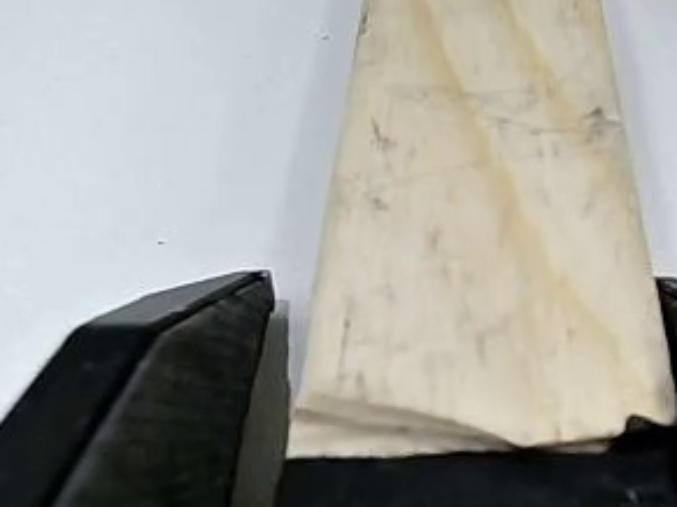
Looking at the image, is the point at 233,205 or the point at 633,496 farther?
the point at 233,205

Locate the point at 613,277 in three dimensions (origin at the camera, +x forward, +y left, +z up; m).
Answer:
(0.073, -0.030, -0.003)

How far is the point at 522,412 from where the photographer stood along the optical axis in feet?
0.218

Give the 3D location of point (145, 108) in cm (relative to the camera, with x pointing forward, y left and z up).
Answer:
(14.1, 3.5, 2.7)

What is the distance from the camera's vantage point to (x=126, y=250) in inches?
4.77

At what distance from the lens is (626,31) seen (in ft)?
0.473

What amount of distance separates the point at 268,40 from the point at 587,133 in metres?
0.085

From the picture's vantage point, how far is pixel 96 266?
120mm

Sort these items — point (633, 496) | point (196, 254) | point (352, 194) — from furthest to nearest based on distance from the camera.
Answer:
point (196, 254)
point (352, 194)
point (633, 496)

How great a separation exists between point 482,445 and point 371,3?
72 millimetres

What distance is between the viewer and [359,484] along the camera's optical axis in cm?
6.7

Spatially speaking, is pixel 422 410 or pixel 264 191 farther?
pixel 264 191

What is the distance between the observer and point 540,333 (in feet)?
0.232

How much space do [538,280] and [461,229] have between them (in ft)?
0.037

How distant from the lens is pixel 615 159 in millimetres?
83

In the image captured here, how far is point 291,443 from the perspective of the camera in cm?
7.1

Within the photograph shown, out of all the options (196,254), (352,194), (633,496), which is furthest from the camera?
(196,254)

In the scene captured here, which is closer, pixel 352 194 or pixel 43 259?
pixel 352 194

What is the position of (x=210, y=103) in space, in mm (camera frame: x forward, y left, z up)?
(141, 23, 28)

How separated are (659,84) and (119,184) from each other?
0.102 meters

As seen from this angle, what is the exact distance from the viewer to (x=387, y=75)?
0.098m

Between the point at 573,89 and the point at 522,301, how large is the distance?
0.035m

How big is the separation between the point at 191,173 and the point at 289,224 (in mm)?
21
